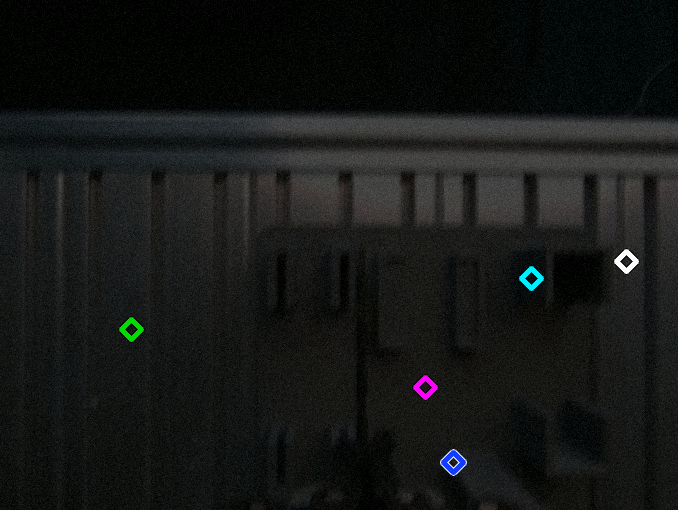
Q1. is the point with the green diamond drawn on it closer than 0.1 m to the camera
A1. No

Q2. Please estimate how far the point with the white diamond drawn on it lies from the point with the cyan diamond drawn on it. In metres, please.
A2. 0.081 m

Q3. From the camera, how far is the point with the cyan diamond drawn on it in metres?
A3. 0.272 m

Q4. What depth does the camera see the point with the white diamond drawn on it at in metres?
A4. 0.303 m

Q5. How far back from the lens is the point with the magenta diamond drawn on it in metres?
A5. 0.289 m

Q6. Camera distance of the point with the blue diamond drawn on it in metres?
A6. 0.280 m

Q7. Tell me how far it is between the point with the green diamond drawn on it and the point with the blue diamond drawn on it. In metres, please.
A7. 0.214 m

